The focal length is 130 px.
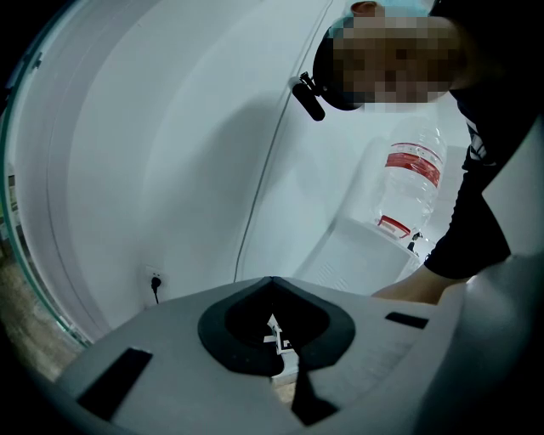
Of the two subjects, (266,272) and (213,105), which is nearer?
(213,105)

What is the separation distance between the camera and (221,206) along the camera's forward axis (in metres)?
0.32

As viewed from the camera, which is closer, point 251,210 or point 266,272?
point 251,210

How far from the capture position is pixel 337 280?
352 mm

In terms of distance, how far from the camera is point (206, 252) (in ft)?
1.17

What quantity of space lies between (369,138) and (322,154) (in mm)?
234

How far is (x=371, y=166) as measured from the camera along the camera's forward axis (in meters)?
0.41

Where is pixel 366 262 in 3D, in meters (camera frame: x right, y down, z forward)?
(0.268, 0.131, 0.303)

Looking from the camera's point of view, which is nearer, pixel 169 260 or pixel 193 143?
pixel 193 143

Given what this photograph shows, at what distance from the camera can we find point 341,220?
0.42 metres

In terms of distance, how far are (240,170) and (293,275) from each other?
1.412 ft

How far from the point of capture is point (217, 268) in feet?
1.27

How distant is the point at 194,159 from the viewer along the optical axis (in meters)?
0.27

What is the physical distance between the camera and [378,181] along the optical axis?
0.44m

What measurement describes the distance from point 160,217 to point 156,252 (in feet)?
0.42

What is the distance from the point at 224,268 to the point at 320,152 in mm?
471

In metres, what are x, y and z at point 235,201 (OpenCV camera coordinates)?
(-0.095, -0.038, 0.330)

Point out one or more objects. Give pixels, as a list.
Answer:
- water bottle (412,183)
